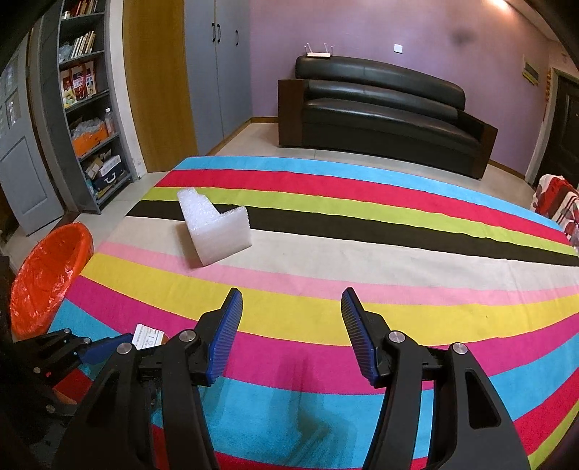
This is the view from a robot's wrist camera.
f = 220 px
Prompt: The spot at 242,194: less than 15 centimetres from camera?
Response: No.

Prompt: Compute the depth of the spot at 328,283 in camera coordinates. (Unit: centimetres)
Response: 21.5 centimetres.

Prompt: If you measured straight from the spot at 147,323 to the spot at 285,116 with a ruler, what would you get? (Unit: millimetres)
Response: 1608 millimetres.

